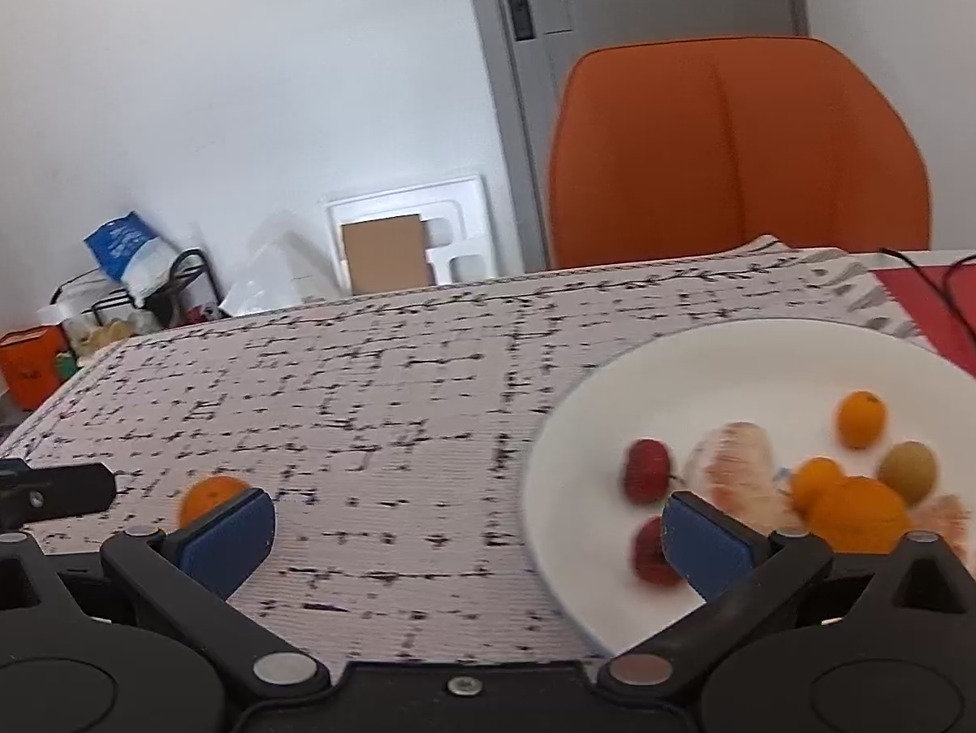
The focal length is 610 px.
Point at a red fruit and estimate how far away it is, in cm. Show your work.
Location: (648, 466)
Endpoints: (646, 439), (646, 504)
Size in pixels = 504 - 439 = 65 px
Actual size: about 2.6 cm
Depth = focal length * actual size / size in pixels = 610 * 2.6 / 65 = 24.4 cm
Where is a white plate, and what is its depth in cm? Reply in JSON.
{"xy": [783, 375], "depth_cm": 25.6}
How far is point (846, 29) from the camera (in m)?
1.058
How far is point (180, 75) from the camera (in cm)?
157.7
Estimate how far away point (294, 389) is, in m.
0.379
